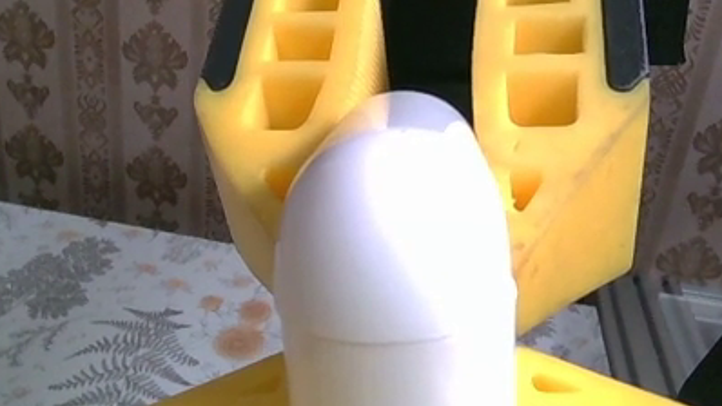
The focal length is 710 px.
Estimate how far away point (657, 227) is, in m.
0.708
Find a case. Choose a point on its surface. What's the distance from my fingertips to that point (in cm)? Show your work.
Where the fingertips would meet: pixel (406, 382), depth ≈ 9.4 cm
Case: pixel (396, 303), depth ≈ 5.7 cm
Forward = object depth - fingertip depth = 5.7 - 9.4 = -3.7 cm
Right of the fingertips ≈ -0.1 cm
Down from the fingertips ≈ -2.0 cm
Total distance = √(forward² + right² + down²) = √((-3.7)² + (-0.1)² + (-2.0)²) = 4.2 cm
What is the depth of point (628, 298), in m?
0.686
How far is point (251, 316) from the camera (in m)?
0.604
